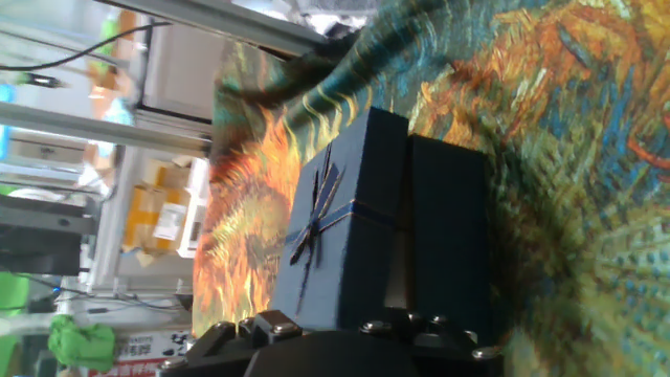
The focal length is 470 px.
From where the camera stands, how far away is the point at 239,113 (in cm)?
70.8

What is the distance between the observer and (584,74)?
1.041 feet

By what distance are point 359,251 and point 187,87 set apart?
1745 millimetres

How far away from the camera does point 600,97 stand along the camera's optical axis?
0.307m

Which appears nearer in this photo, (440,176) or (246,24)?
(440,176)

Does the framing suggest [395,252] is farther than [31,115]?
No

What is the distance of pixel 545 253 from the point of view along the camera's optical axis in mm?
325

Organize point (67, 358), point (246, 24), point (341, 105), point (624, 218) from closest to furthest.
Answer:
point (624, 218), point (246, 24), point (341, 105), point (67, 358)

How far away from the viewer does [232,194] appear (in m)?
0.775

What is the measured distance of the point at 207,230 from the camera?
0.806 meters

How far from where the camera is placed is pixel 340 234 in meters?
0.292

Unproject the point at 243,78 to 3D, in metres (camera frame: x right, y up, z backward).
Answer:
(-0.129, 0.144, -0.643)

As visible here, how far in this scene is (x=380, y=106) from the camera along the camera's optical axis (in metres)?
0.492

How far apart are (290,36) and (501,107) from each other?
0.822ft

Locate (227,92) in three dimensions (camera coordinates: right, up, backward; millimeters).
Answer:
(-161, 133, -687)

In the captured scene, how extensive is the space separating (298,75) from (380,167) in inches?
11.23

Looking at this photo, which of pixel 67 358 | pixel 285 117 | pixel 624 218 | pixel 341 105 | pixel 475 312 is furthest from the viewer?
pixel 67 358

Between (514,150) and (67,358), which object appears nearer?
(514,150)

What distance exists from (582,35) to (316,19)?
0.336m

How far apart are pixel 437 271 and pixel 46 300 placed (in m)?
4.006

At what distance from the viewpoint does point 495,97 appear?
1.209 ft

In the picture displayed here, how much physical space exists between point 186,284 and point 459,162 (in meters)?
1.983

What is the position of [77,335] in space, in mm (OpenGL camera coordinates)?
(-1455, -846, -2656)
